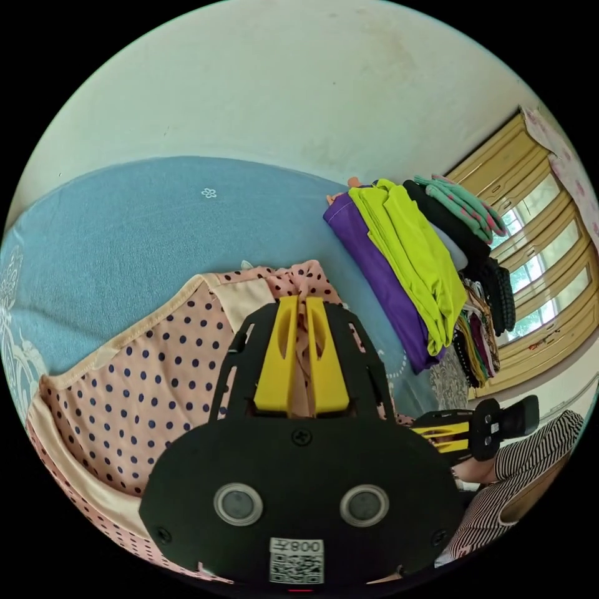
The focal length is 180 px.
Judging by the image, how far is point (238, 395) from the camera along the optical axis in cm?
6.3

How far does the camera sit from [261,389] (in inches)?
2.60

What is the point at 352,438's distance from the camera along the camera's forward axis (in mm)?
45

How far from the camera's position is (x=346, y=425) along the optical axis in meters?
0.049

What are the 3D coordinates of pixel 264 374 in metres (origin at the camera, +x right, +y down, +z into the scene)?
(-0.016, 0.030, 0.072)

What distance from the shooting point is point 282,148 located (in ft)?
1.123

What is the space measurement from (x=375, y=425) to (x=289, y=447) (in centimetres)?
3.0

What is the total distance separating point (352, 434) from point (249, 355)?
5.6 cm

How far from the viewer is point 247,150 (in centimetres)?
30.2

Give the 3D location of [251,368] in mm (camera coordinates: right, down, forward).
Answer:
(-23, 29, 74)

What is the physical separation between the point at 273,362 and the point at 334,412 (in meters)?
0.034

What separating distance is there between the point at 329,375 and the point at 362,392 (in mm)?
16

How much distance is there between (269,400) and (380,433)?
4.3 centimetres

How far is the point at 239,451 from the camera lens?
0.041 m

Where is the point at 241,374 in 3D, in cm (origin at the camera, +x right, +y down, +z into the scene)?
(-2.6, 3.1, 7.1)

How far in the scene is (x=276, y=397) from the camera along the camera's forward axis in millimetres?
64

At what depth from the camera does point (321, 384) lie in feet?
0.224
